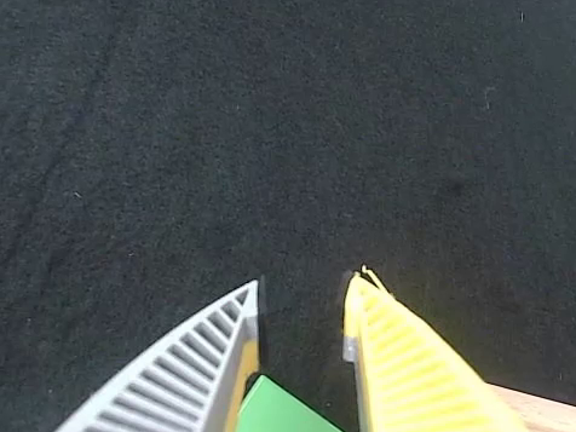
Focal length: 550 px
| point column 448, row 105 depth from viewpoint | 0.266 metres. |
| camera-to-point column 337, row 277 distance | 0.215 metres. |
| more remote of point column 344, row 379 and point column 177, row 81 | Point column 177, row 81. |
| point column 94, row 330 z distance from camera | 0.187 metres. |
| depth to point column 402, row 143 | 0.250 metres. |
| point column 375, row 80 camera distance | 0.263 metres. |
